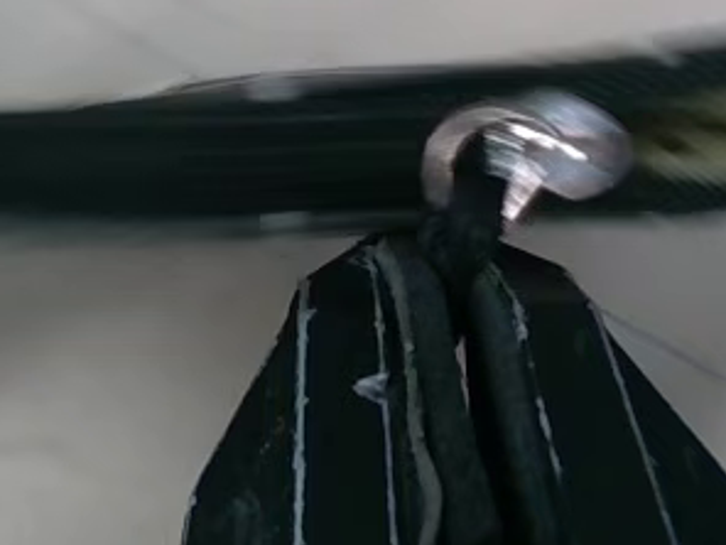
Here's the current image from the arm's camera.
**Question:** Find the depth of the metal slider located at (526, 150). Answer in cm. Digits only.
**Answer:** 9.1

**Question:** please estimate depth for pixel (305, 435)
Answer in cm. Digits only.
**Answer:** 6.6

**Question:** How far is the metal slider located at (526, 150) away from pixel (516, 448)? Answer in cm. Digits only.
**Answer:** 3.4

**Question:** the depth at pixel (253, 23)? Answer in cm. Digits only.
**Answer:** 24.9

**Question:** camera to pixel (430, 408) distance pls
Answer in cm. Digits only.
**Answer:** 6.9

